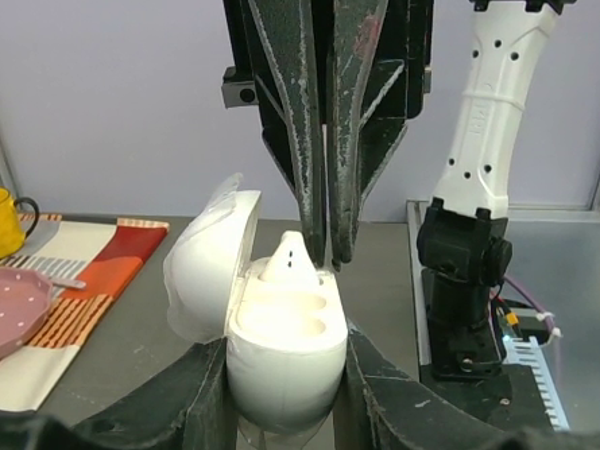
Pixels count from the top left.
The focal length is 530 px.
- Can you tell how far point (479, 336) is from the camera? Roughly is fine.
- That's 57 cm.
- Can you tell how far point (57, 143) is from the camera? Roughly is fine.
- That's 92 cm.
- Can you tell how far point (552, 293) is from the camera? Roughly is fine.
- That's 66 cm.
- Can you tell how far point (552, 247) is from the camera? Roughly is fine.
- That's 75 cm.
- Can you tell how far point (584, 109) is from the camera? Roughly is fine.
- That's 78 cm.
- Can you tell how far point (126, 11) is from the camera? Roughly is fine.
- That's 80 cm.
